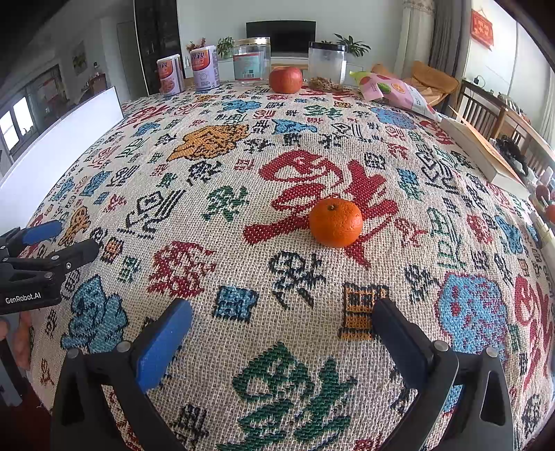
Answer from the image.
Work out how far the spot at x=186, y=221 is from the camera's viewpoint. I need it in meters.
0.151m
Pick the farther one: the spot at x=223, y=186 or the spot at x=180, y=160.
the spot at x=180, y=160
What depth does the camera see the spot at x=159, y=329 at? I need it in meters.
0.074m
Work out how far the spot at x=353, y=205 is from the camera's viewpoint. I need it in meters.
0.125m
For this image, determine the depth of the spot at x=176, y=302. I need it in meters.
0.097m
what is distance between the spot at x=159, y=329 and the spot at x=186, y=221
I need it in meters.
0.095m
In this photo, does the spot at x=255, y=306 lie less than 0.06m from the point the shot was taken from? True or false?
false
